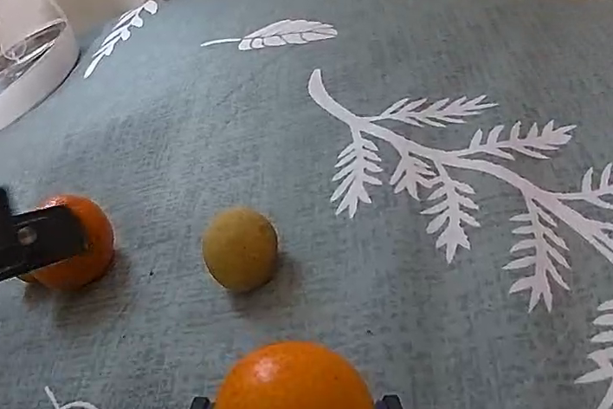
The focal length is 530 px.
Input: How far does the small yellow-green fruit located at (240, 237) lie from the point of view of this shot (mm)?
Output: 170 mm
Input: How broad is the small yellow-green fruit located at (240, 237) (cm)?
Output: 2.5 cm
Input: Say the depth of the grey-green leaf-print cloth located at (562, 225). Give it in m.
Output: 0.151 m
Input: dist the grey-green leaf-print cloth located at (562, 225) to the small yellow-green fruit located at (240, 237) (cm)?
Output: 10.3 cm
